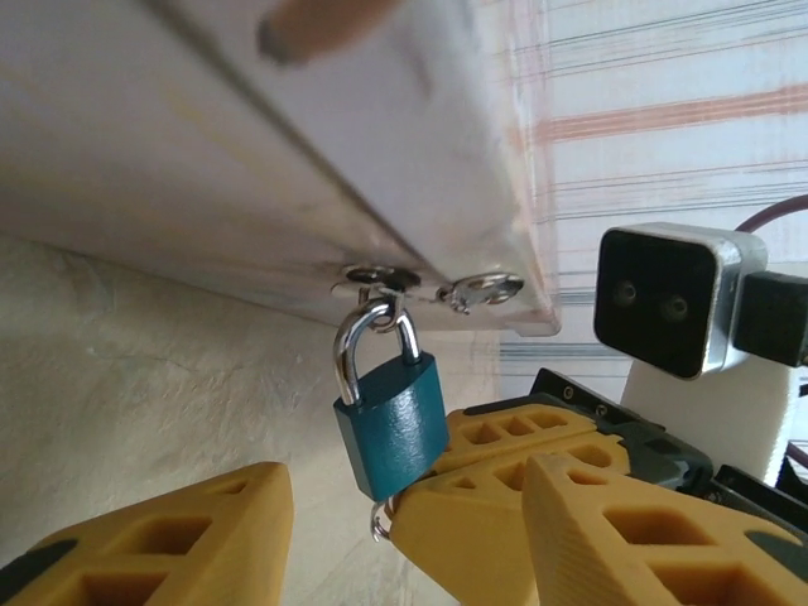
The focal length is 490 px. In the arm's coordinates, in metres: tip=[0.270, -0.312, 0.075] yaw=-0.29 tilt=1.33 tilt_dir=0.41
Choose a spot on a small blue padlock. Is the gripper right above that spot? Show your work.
Small blue padlock: at (392, 429)
Where the gripper would land: (155, 465)
Error right in the picture ≈ 0.000 m
Error up in the picture ≈ 0.009 m
Picture right, in the arm's axes = (cos(yaw), sin(yaw)) = (cos(-0.29), sin(-0.29)) = (0.958, -0.286)
Picture up, in the arm's axes = (-sin(yaw), cos(yaw)) = (0.286, 0.958)
Move = error right × picture right + error up × picture up = 0.000 × (0.958, -0.286) + 0.009 × (0.286, 0.958) = (0.003, 0.009) m
Goal = tip + move = (0.270, -0.312) + (0.003, 0.009) = (0.273, -0.303) m
Length of the move = √(0.003² + 0.009²) = 0.009 m
Lined up (within 0.02 m)? 0.009 < 0.02, so yes
